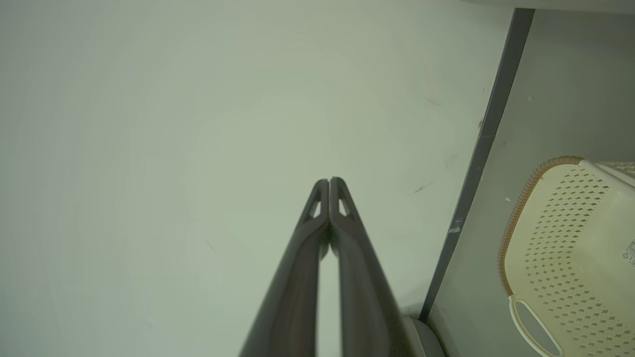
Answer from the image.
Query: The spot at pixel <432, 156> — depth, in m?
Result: 0.627 m.
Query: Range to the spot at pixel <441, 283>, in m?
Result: 0.808 m.
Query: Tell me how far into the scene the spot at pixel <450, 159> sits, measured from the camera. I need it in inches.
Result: 25.0 in.
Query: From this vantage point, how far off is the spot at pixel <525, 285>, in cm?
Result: 40.6 cm.
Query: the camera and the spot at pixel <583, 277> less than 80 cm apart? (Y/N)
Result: Y.
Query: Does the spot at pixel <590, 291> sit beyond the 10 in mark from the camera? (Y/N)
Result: Y.
